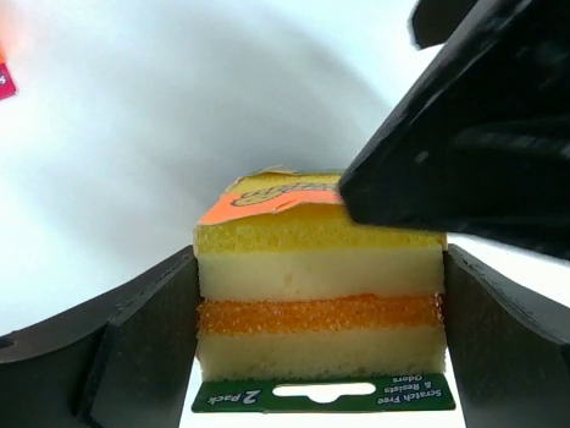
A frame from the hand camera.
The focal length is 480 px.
Tell me how far into the scene the orange sponge pack at (x=319, y=290) sits, measured from the camera. (Unit: centimetres) Round it. Digits only.
13
What distance separates the spot at (x=18, y=59) from the camera in centimetres? Round it. Digits only.
25
What's the additional depth of the spot at (x=198, y=53) compared with the spot at (x=336, y=380) in centimetres? Round it. Digits only.
13
